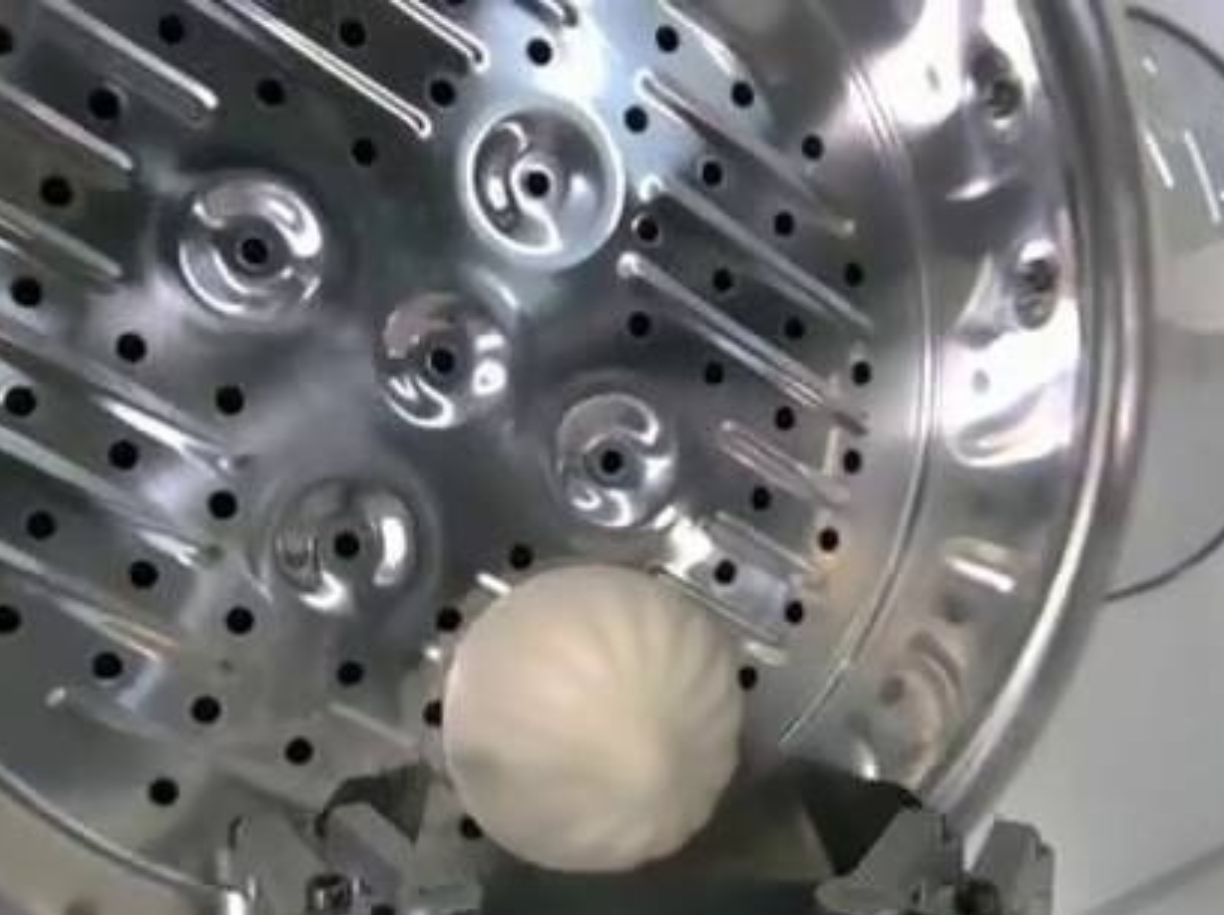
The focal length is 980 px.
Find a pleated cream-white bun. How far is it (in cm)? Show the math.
Location: (594, 701)
Opposite edges: (444, 719), (740, 719)
Size in pixels = 740 - 444 = 296 px
Actual size ~ 7.1 cm
Distance = focal length * actual size / size in pixels = 980 * 7.1 / 296 = 23.5 cm
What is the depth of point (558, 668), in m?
0.225
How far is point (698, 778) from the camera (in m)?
0.229
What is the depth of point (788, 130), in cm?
26.5
